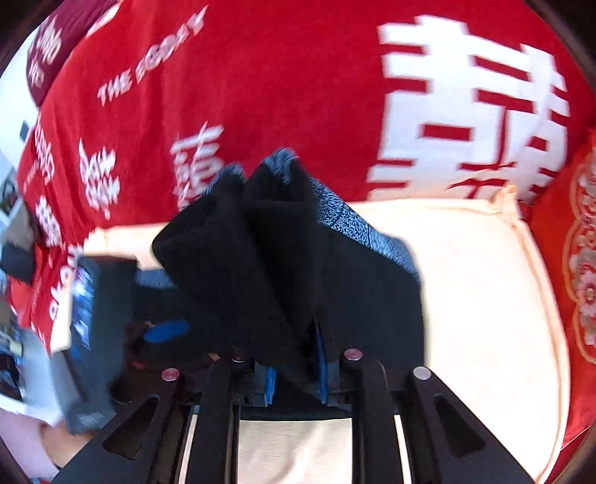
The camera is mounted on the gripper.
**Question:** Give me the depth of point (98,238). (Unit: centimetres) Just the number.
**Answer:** 48.4

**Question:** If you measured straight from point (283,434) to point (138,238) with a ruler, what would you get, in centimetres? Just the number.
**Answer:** 49.1

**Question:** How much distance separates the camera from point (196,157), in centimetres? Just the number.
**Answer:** 28.8

